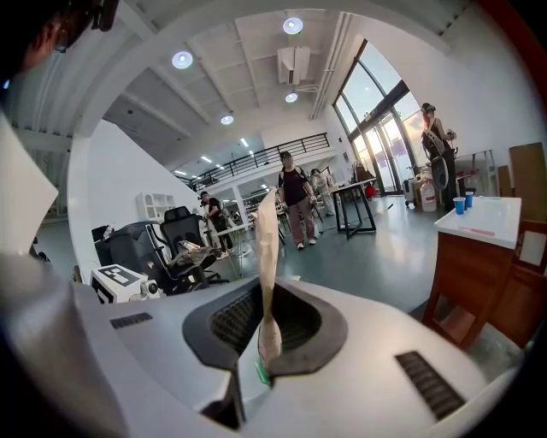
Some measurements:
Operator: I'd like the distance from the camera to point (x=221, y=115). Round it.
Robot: 5.3 m
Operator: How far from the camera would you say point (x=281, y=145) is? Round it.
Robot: 5.9 m
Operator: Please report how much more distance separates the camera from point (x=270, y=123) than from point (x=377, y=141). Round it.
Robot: 2.7 m
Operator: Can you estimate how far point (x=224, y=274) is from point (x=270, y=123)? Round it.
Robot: 6.9 m
